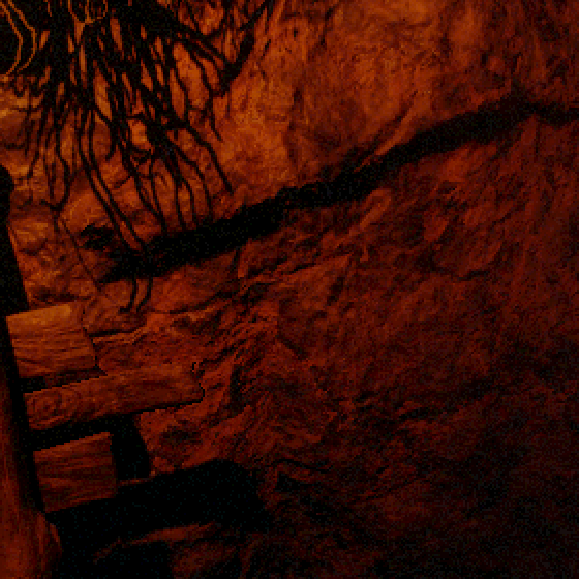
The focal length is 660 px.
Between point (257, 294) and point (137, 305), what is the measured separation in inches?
20.6

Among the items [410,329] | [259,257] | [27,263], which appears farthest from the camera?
[410,329]

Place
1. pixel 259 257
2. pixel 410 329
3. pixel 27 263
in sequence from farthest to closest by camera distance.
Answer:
pixel 410 329, pixel 259 257, pixel 27 263

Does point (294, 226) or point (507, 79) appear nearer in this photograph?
point (294, 226)

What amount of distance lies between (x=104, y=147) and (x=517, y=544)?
269 cm

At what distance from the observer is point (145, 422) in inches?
113

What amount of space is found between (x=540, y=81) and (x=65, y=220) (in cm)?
210

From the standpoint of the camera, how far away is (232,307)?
9.40ft

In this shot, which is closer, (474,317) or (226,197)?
(226,197)

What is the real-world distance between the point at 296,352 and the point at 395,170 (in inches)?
33.9

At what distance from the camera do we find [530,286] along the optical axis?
3.24 m

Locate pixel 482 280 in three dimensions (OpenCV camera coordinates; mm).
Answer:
(801, -12, 3102)

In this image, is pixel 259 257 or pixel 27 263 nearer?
pixel 27 263

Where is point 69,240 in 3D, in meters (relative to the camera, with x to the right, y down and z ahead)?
(-0.93, -0.20, 2.71)

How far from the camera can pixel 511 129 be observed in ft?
10.2

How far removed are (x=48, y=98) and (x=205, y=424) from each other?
152 centimetres

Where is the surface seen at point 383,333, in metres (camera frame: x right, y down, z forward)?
(0.39, 0.22, 3.04)

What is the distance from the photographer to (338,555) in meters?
3.16

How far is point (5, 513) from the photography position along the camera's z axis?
1.96 meters

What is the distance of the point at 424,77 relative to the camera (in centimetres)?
297

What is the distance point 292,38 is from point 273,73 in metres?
0.16

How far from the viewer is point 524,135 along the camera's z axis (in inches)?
124

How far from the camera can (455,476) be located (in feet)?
10.4
